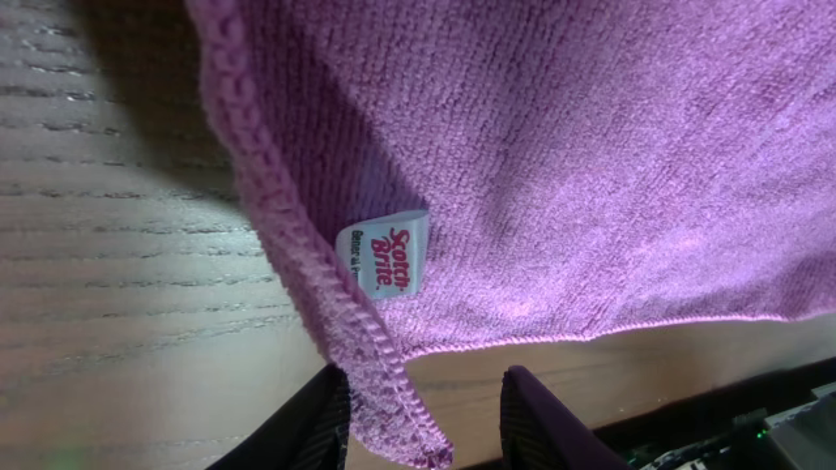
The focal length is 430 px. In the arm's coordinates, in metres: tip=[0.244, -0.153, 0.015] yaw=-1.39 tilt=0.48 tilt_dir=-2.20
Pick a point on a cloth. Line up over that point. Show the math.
Cloth: pixel (602, 131)
Where the gripper would land: (387, 303)
Offset right in the image ≈ 0.053 m
Offset up in the image ≈ 0.040 m
Image right, in the arm's axes = (cos(yaw), sin(yaw)) = (cos(-1.39), sin(-1.39)) = (0.180, -0.984)
Image up, in the arm's axes = (-sin(yaw), cos(yaw)) = (0.984, 0.180)
Move = offset right × image right + offset up × image up = 0.053 × (0.180, -0.984) + 0.040 × (0.984, 0.180) = (0.049, -0.045) m
New position = tip + move = (0.244, -0.153) + (0.049, -0.045) = (0.293, -0.198) m
Distance to move = √(0.049² + (-0.045)²) = 0.067 m
Already lined up (within 0.02 m)? 0.067 ≥ 0.02, so no
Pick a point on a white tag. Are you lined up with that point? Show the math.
White tag: pixel (382, 246)
Where the gripper would land: (387, 303)
Offset right in the image ≈ 0.000 m
Offset up in the image ≈ 0.021 m
Image right, in the arm's axes = (cos(yaw), sin(yaw)) = (cos(-1.39), sin(-1.39)) = (0.180, -0.984)
Image up, in the arm's axes = (-sin(yaw), cos(yaw)) = (0.984, 0.180)
Move = offset right × image right + offset up × image up = 0.000 × (0.180, -0.984) + 0.021 × (0.984, 0.180) = (0.021, 0.004) m
New position = tip + move = (0.244, -0.153) + (0.021, 0.004) = (0.265, -0.149) m
Distance to move = √(0.021² + 0.004²) = 0.021 m
Lined up (within 0.02 m)? 0.021 ≥ 0.02, so no
